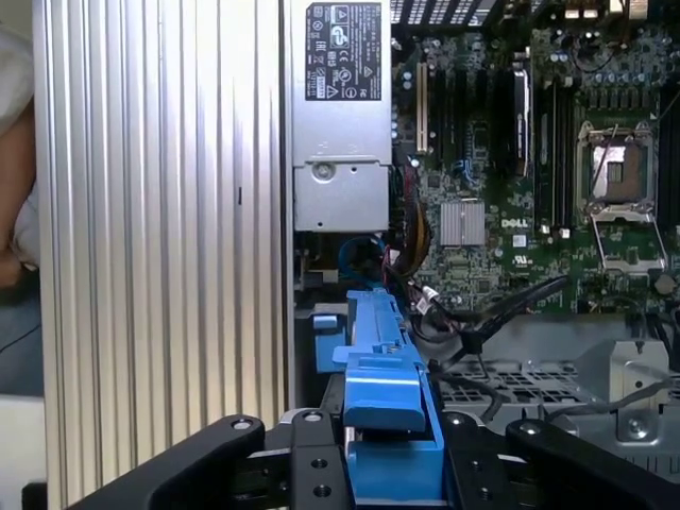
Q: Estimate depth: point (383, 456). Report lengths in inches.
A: approximately 4.1 in
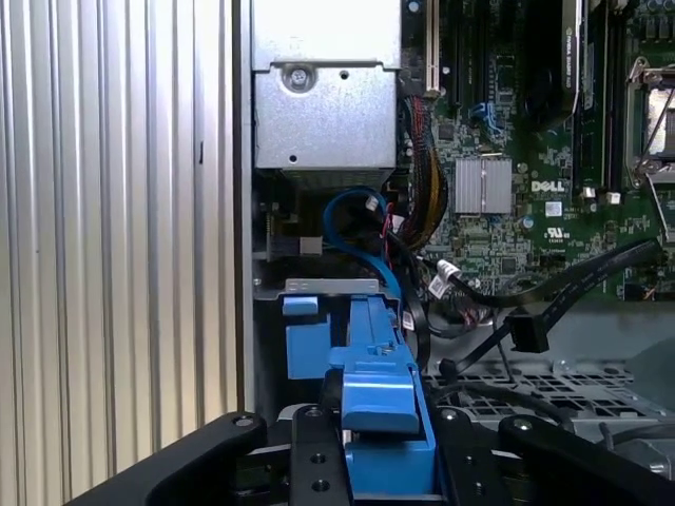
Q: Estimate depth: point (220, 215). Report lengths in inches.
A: approximately 13.8 in
